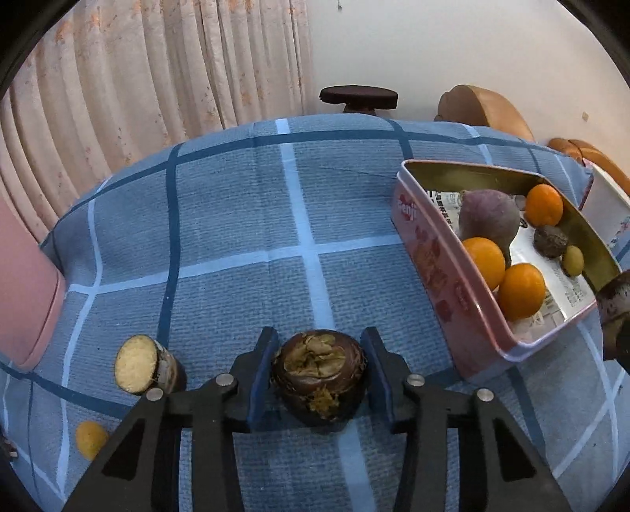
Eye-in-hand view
What's the depth to the spot at <149, 191>?
Maybe 17.0 centimetres.
Estimate the camera's range to the spot at <337, 445>.
Depth: 9.1 centimetres.
Estimate how far from the lens the spot at <151, 97> is.
Depth: 61.0 centimetres.
What's the depth to the spot at <498, 333>?
Approximately 7.8 centimetres.
